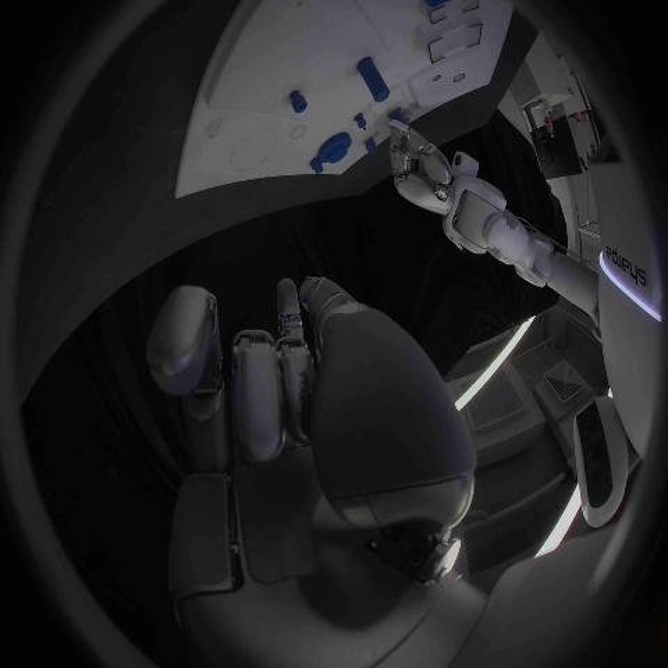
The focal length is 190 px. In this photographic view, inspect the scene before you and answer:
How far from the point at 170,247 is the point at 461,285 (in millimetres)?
1293

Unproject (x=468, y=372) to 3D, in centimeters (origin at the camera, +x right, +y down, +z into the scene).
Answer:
(185.1, 41.7, 209.2)

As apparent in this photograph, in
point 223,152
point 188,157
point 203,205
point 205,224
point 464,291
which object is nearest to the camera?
point 188,157

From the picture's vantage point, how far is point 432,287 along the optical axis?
37.52 inches

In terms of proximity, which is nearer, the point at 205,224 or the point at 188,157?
the point at 188,157

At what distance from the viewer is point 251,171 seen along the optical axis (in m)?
0.21

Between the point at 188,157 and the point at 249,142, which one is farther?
the point at 249,142

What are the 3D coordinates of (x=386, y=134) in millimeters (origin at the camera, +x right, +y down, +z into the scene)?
(116, -335, 294)

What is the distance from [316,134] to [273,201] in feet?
0.60

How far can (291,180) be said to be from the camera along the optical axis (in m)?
0.32

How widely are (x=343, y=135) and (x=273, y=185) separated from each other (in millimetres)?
147

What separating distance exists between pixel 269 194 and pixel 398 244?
30.16 inches

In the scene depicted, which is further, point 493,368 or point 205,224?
point 493,368

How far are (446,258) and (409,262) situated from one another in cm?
22.9

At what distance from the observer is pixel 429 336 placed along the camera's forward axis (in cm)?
105.6

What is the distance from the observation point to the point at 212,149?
0.13 m

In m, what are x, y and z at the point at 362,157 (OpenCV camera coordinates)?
(0.079, -0.354, 0.385)

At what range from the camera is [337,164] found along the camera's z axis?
35.1cm

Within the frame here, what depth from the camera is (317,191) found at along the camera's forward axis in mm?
470

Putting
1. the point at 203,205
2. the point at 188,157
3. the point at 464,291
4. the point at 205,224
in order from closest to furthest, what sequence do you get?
the point at 188,157
the point at 203,205
the point at 205,224
the point at 464,291

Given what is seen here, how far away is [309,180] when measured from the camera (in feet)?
1.22

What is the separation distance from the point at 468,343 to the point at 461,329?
0.15 meters

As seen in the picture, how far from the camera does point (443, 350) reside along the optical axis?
3.644 feet
